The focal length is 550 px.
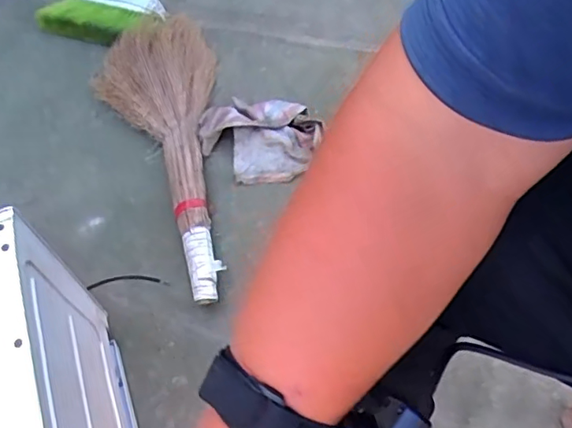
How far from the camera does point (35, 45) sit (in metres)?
1.09

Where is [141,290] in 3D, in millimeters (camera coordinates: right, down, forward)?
(-203, 108, 777)

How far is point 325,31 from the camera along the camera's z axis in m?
1.09

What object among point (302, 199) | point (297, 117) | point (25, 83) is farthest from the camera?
point (25, 83)

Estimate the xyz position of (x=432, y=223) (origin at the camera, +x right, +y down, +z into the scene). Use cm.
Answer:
(5.9, 0.4, 22.2)

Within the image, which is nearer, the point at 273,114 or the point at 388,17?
the point at 273,114

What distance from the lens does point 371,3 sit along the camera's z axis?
1107 mm

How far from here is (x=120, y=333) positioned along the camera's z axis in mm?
744

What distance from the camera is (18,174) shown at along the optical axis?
965mm

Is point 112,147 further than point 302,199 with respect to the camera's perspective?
Yes

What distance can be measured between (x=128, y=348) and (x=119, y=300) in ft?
0.25

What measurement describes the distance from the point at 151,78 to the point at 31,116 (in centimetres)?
25.4

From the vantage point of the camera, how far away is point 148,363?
72.7 cm

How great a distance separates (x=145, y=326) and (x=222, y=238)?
0.570ft

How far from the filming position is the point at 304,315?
0.773 feet

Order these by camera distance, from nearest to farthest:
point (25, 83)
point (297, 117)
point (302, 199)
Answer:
point (302, 199) → point (297, 117) → point (25, 83)

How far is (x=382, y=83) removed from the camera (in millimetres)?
218

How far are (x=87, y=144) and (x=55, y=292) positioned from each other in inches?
18.08

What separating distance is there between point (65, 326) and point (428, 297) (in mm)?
443

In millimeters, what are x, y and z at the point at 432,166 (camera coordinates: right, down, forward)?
(55, -18, 209)

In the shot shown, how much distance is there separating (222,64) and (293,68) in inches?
5.59

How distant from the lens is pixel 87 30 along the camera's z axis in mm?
1091

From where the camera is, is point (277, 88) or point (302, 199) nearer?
point (302, 199)
